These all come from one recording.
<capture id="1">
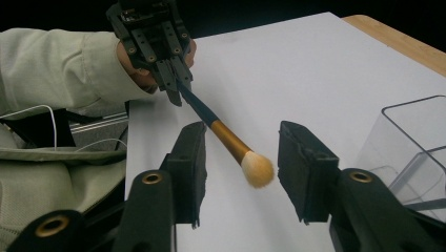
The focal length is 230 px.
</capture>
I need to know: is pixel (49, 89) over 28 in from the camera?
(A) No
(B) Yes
A
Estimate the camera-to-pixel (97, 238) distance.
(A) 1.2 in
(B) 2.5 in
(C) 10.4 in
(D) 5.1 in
B
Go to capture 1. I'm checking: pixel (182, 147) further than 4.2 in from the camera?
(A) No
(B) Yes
A
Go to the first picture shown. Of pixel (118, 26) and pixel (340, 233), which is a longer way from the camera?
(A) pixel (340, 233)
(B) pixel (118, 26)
B
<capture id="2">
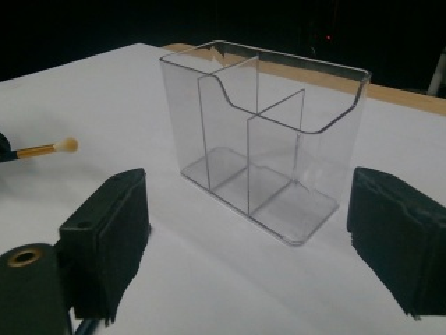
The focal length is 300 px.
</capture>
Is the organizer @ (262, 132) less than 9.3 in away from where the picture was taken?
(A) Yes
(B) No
A
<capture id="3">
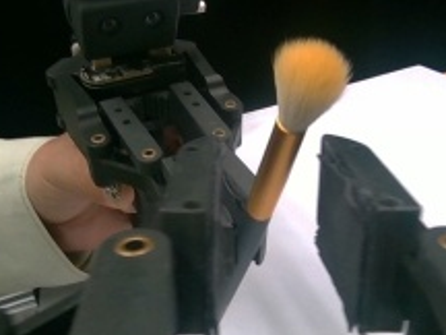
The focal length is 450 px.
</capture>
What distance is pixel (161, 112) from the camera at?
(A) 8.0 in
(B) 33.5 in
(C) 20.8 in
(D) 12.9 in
A
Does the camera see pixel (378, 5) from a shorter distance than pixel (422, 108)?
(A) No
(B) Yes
A
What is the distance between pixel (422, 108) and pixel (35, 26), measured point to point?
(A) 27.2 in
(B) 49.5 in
A
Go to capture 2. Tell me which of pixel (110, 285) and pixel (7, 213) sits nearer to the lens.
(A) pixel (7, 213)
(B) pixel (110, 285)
B
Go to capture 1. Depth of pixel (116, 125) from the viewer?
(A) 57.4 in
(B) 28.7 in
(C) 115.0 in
A
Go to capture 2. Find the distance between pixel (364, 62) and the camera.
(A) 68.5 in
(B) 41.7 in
A
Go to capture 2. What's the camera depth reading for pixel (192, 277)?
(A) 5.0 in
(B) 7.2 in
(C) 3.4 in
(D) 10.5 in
B
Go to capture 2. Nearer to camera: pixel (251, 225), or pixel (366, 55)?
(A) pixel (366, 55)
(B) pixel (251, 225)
B
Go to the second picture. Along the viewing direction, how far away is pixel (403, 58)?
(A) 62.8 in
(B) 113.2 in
A
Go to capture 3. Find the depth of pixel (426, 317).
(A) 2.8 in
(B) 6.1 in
A
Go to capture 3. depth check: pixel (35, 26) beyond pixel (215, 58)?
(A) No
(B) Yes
A
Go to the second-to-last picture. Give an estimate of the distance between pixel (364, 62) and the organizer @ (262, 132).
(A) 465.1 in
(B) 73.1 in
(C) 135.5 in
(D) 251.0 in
B
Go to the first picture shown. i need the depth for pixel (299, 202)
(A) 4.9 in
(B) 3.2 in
B
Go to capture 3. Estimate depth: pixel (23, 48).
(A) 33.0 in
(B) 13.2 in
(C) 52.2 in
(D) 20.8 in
A
